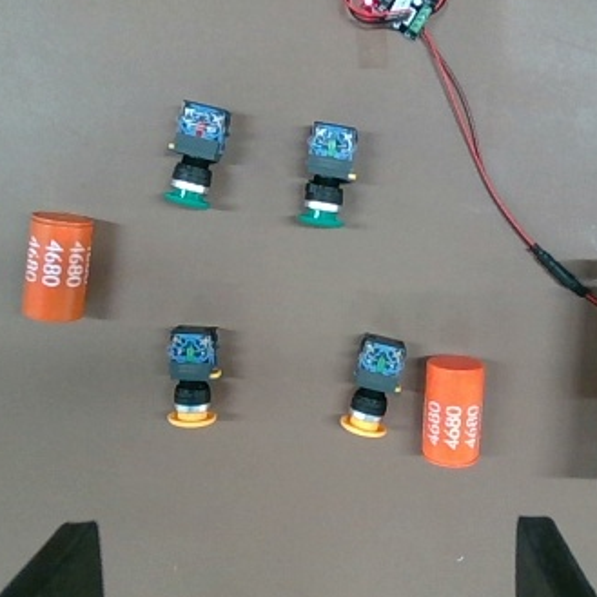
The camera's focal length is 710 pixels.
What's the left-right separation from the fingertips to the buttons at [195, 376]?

0.120 m to the left

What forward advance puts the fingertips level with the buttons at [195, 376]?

0.392 m

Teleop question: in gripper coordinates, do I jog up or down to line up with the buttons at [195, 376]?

down

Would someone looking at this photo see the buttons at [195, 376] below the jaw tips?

no

